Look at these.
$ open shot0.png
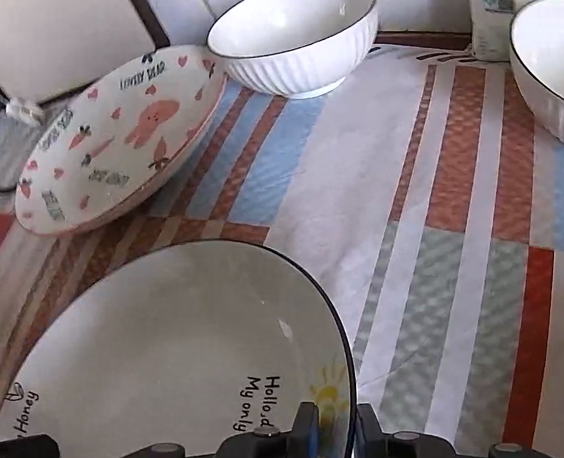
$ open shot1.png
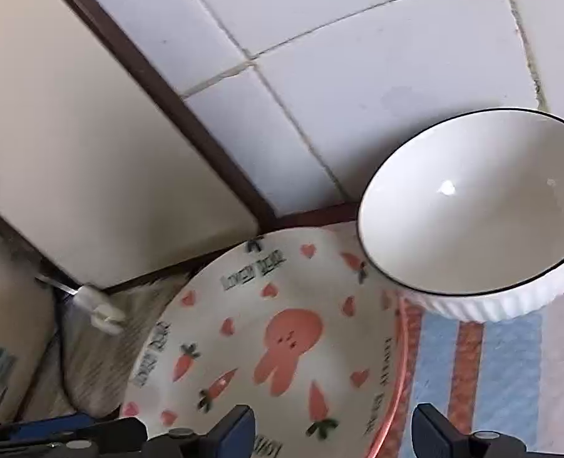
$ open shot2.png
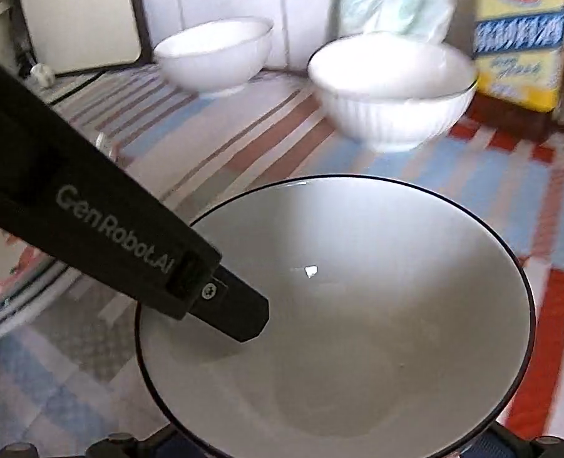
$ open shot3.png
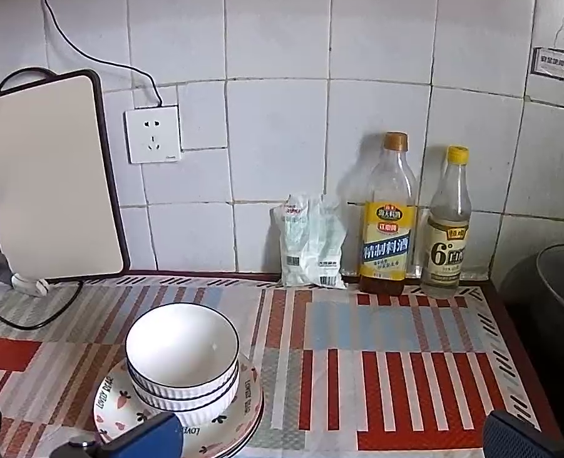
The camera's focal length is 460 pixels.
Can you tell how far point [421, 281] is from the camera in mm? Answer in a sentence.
The distance between the lens and point [421, 281] is 749 mm.
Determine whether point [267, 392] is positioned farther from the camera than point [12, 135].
no
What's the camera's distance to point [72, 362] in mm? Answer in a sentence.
Point [72, 362] is at a depth of 612 mm.
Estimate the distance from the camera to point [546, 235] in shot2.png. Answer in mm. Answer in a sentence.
From the lens, point [546, 235] in shot2.png is about 246 mm away.
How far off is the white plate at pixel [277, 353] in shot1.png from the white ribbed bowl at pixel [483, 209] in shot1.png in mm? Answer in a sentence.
The segment joining the white ribbed bowl at pixel [483, 209] in shot1.png and the white plate at pixel [277, 353] in shot1.png has a length of 143 mm.
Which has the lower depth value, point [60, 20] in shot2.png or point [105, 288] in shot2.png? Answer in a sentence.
Comparing how far point [60, 20] in shot2.png and point [105, 288] in shot2.png are from the camera, the nearer is point [105, 288] in shot2.png.
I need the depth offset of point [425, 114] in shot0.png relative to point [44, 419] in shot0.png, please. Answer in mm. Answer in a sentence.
The extra depth of point [425, 114] in shot0.png over point [44, 419] in shot0.png is 79 mm.
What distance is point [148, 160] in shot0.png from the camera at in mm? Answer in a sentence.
Measured from the camera, point [148, 160] in shot0.png is 337 mm away.
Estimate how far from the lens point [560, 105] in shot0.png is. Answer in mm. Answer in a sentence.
The z-distance from the camera to point [560, 105] in shot0.png is 179 mm.
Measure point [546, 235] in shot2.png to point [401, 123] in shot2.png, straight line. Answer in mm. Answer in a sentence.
The distance from point [546, 235] in shot2.png to point [401, 123] in shot2.png is 113 mm.
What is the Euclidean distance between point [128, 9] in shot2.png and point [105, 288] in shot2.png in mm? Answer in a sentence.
The estimated distance from point [105, 288] in shot2.png to point [128, 9] in shot2.png is 426 mm.
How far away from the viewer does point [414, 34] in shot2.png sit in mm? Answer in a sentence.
Judging by eye, point [414, 34] in shot2.png is 355 mm from the camera.
